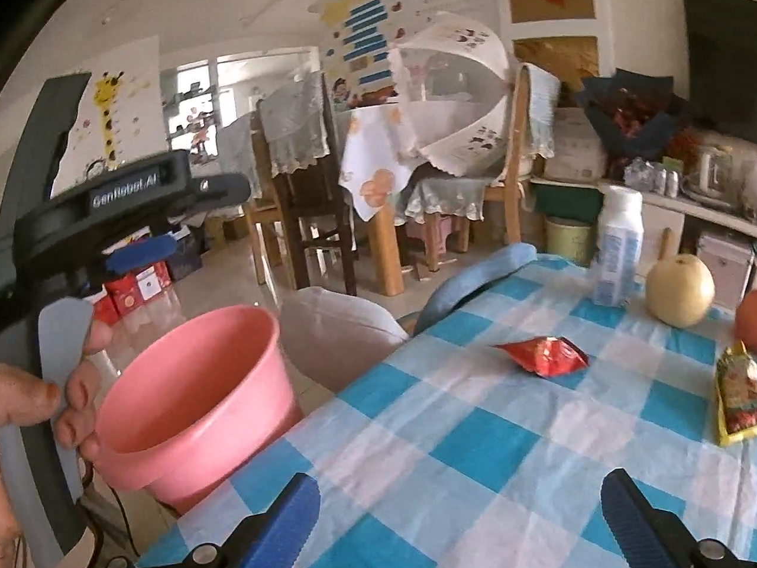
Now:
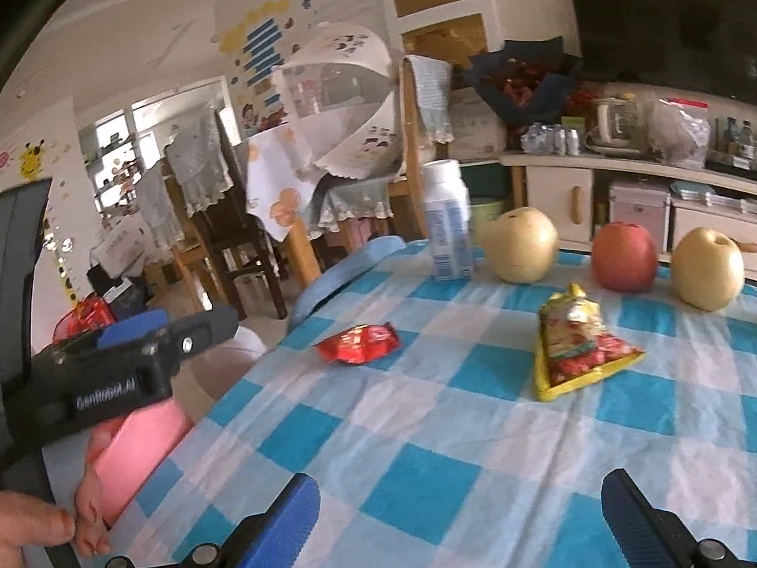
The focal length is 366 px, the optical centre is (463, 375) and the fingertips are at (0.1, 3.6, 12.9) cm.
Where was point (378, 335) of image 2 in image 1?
[568, 351]
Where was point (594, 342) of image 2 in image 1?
out of view
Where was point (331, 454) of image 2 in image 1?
[536, 472]
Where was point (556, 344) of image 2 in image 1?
[733, 396]
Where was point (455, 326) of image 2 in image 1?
[631, 357]
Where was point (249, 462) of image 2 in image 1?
[420, 467]
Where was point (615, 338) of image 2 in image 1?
out of view
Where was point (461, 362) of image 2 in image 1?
[645, 396]
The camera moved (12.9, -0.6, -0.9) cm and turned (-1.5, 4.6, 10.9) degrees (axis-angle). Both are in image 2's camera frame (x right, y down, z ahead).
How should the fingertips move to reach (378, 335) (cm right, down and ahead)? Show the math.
Match in image 1: (568, 351)
Lens distortion: small
With the camera's turn undone = (568, 351) rotated by (1.5, -4.6, -10.9) degrees = (530, 326)
Disparity in x = 530 - 378 = 152 px
Pixels from centre = 530 - 463 = 67 px
Depth = (focal length * move right - pixels from centre * move ahead) / disparity = (366 * 12.9 - 67 * (-0.9)) / 152 = (4721.4 - (-60.3)) / 152 = 4781.7 / 152 = 31.5 cm
Right of the camera: about -7.5 cm
Down from the camera: about -3.6 cm
Offset = (right, down, depth) - fingertips = (-7.5, -3.6, 31.5) - (0.1, 3.6, 12.9) = (-7.6, -7.2, 18.6) cm
Between the fingers? no
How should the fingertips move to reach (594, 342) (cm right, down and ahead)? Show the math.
Match in image 1: out of view, so can't triangulate
Estimated depth: about 24.5 cm
Right of the camera: about 9.2 cm
Down from the camera: about -2.3 cm
Offset = (right, down, depth) - fingertips = (9.2, -2.3, 24.5) - (0.1, 3.6, 12.9) = (9.1, -5.9, 11.6) cm
Between the fingers? no
